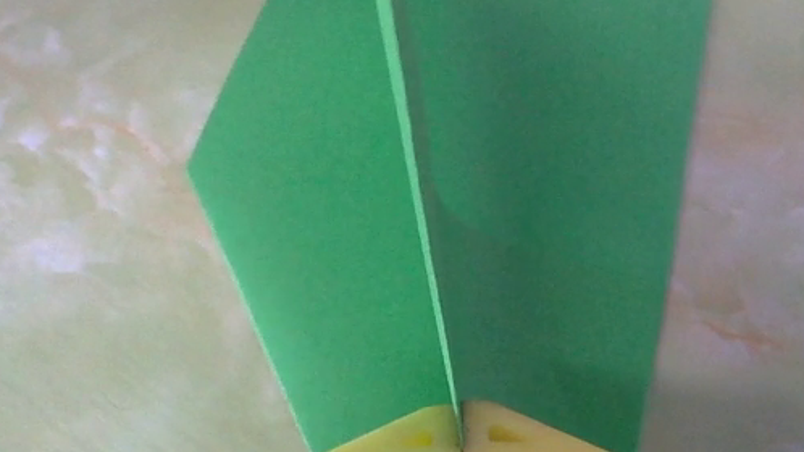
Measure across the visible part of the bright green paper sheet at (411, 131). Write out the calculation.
True span: about 9.9 cm
Edges: (218, 101), (682, 174)
Span in pixels = sqrt((682 - 218)^2 + (174 - 101)^2) = 470 px
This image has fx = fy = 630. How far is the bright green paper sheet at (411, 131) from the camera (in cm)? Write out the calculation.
Depth = focal length * true span / span in pixels = 630 * 9.9 / 470 = 13.3 cm
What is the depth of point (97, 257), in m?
0.124
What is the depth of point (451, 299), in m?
0.117
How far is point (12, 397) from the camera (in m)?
0.114
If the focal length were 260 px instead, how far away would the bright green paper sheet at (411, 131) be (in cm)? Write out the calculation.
Depth = focal length * true span / span in pixels = 260 * 9.9 / 470 = 5.5 cm
